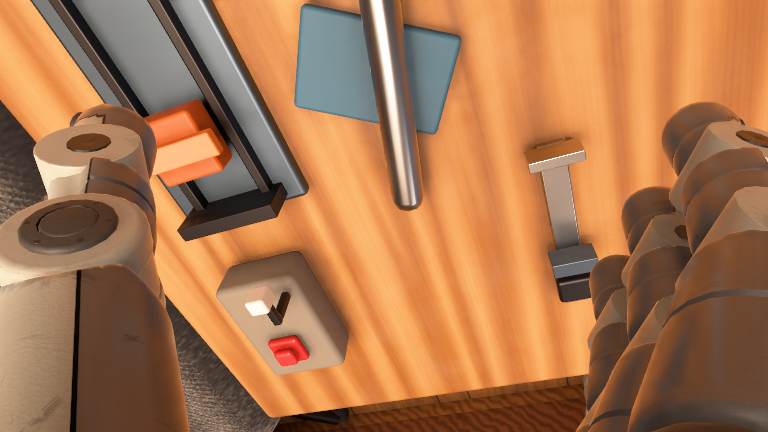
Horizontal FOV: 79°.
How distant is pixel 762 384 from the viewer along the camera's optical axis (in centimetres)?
4.9

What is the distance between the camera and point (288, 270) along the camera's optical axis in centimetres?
45.2

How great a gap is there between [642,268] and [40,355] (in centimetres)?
13.5

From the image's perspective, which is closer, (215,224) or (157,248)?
(215,224)

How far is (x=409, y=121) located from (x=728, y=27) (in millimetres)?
235

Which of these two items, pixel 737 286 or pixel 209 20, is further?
pixel 209 20

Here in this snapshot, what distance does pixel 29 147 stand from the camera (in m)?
0.59

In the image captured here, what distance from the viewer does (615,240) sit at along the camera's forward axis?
44.3 cm

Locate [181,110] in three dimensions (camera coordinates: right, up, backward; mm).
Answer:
(-152, 79, -347)

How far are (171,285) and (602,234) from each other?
46.3cm

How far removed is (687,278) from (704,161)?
49 millimetres

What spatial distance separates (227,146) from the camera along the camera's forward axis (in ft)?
1.26

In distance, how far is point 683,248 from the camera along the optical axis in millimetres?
125

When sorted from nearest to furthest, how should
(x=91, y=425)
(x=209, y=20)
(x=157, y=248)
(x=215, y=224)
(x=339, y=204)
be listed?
(x=91, y=425)
(x=209, y=20)
(x=215, y=224)
(x=339, y=204)
(x=157, y=248)

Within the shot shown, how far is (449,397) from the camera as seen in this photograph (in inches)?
75.65

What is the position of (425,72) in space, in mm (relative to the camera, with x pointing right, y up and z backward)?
(32, 109, -352)

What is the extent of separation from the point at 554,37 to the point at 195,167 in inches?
11.56

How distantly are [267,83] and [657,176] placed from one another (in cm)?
34.1

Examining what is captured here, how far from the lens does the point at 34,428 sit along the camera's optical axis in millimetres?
62

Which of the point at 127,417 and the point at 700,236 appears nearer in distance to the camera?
the point at 127,417

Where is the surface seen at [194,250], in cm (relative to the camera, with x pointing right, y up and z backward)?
(-20.2, -3.7, -49.4)

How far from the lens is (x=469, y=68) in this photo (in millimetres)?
360

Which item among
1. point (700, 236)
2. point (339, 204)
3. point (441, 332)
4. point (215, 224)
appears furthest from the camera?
point (441, 332)
